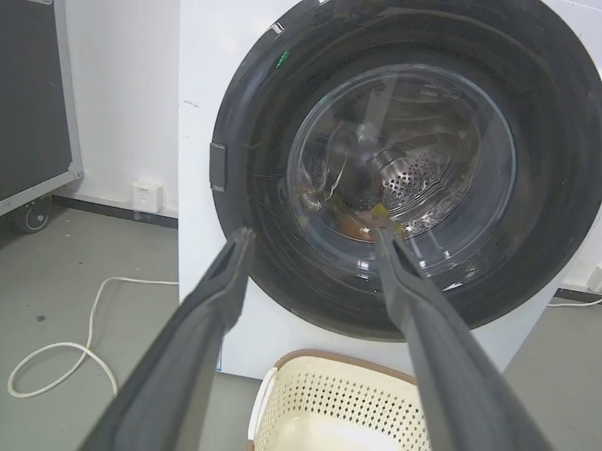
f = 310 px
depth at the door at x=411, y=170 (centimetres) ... 44.8
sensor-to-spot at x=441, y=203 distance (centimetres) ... 45.9
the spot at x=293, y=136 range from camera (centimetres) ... 41.1
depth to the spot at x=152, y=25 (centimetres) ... 87.5
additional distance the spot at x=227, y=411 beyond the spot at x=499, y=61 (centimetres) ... 28.3
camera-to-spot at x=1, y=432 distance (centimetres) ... 50.8
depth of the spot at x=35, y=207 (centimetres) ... 99.8
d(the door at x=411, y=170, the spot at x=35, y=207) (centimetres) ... 115.5
